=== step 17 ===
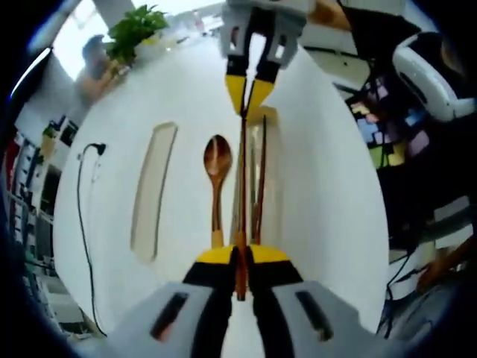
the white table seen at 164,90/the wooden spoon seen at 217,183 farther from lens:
white table
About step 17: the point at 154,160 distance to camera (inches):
9.6
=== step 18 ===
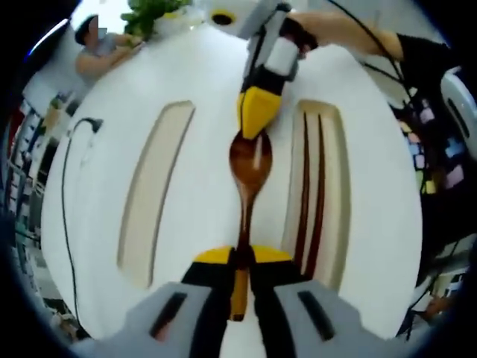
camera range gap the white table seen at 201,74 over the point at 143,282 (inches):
4.4
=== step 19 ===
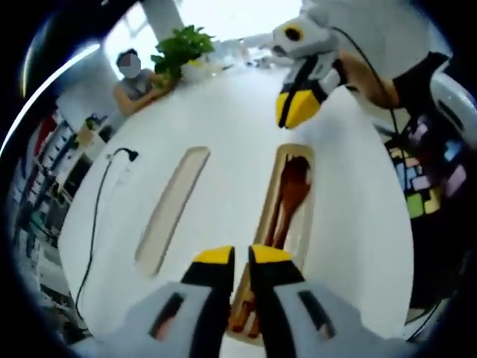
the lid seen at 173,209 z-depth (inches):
8.7
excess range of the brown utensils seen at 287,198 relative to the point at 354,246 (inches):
2.3
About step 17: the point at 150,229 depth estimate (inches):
7.7
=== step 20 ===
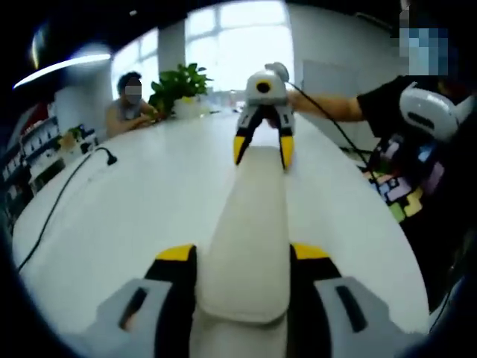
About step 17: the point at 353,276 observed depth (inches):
5.0
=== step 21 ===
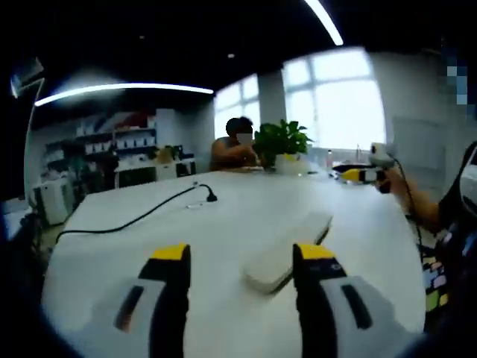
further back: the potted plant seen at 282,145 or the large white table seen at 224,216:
potted plant
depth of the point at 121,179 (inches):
102.8
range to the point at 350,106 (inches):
70.2
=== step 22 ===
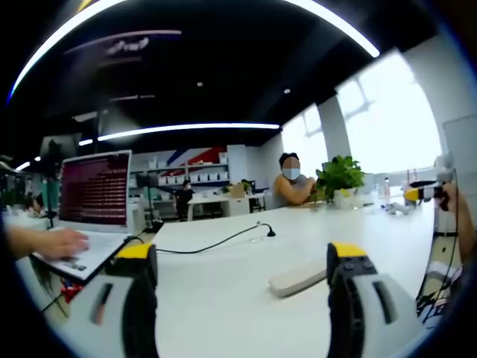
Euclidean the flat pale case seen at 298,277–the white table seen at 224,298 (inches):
6.3
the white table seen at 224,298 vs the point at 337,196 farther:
point at 337,196
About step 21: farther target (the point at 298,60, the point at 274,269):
point at 298,60
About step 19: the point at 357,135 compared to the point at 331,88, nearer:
point at 331,88
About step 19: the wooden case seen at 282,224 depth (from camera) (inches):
6.5
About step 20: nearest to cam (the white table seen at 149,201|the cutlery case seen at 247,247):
cutlery case
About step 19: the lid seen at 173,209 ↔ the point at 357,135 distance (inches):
13.0
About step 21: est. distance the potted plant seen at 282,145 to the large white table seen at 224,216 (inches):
28.4
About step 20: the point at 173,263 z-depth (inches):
3.1
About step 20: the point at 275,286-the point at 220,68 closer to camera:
point at 275,286
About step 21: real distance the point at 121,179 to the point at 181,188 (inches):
118.0
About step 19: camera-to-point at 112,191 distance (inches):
12.5
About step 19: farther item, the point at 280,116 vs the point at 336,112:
point at 336,112
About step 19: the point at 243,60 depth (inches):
33.9
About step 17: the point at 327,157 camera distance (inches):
7.6
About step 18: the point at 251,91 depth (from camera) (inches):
4.5
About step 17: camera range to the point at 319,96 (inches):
9.3
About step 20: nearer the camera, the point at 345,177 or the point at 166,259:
point at 166,259
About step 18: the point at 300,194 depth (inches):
5.2
